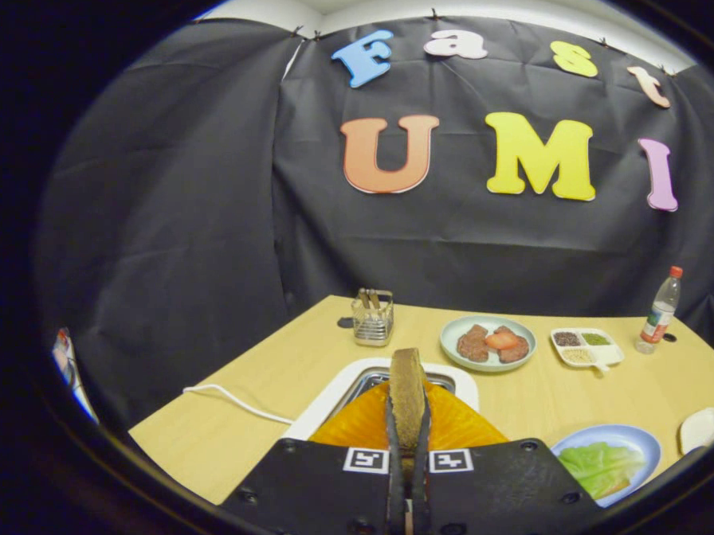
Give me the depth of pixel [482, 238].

679 mm

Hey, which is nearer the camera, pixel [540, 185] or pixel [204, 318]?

pixel [540, 185]

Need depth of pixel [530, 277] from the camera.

636 mm

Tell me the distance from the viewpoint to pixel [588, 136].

440 mm

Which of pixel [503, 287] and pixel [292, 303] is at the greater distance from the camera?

pixel [292, 303]

